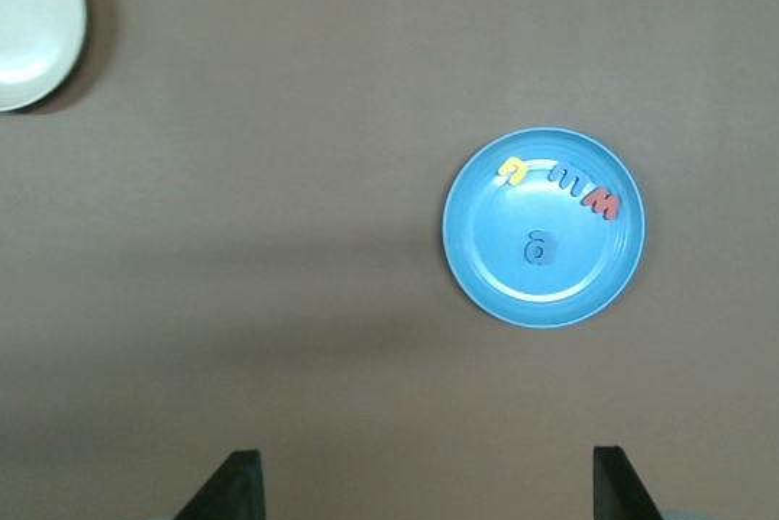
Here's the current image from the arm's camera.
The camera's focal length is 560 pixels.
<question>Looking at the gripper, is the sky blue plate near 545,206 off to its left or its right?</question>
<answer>right</answer>
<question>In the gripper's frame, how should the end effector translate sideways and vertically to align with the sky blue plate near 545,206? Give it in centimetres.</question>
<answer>right by 9.4 and up by 5.8</answer>
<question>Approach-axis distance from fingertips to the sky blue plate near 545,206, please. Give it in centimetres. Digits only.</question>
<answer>41.3</answer>
